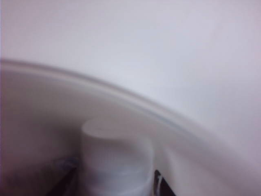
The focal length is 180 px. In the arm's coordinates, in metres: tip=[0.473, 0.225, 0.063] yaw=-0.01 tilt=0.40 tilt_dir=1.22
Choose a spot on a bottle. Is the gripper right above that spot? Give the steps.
Bottle: pixel (116, 150)
Going straight down, the gripper lands at: (115, 161)
Offset right in the picture: about 0.001 m
Offset up in the picture: about 0.006 m
Picture right, in the arm's axes = (cos(yaw), sin(yaw)) = (cos(-0.01), sin(-0.01)) = (1.000, -0.010)
Picture up, in the arm's axes = (-sin(yaw), cos(yaw)) = (0.010, 1.000)
Move = offset right * picture right + offset up * picture up = 0.001 * (1.000, -0.010) + 0.006 * (0.010, 1.000) = (0.001, 0.006) m
Goal = tip + move = (0.473, 0.225) + (0.001, 0.006) = (0.474, 0.231) m
Distance to move = sqrt(0.001^2 + 0.006^2) = 0.006 m
Lined up (within 0.02 m)? 0.006 < 0.02, so yes
